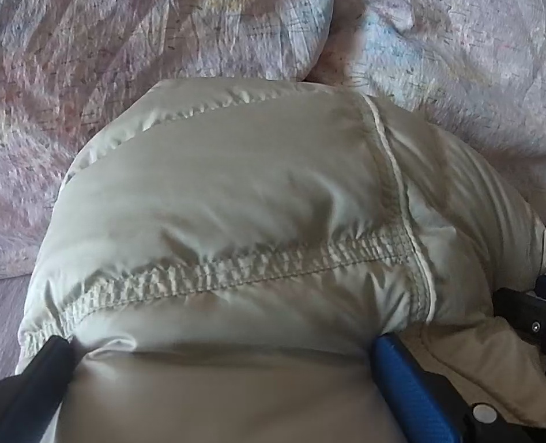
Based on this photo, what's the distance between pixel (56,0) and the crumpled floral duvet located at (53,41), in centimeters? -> 2.9
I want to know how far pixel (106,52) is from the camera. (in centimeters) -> 17.7
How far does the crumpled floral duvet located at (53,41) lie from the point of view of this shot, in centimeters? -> 16.3
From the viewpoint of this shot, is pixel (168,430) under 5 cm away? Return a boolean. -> false
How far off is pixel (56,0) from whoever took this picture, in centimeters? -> 15.7
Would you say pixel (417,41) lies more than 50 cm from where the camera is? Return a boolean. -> false
